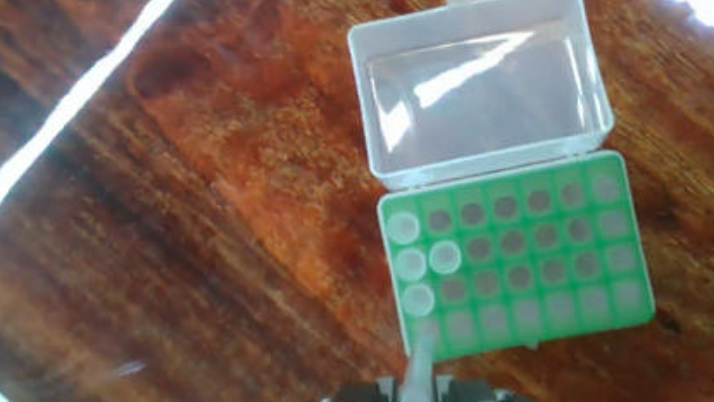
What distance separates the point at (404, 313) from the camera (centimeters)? approx. 38.6 cm
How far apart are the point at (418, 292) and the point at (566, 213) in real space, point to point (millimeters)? approx. 83 mm
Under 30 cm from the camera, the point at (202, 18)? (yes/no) no
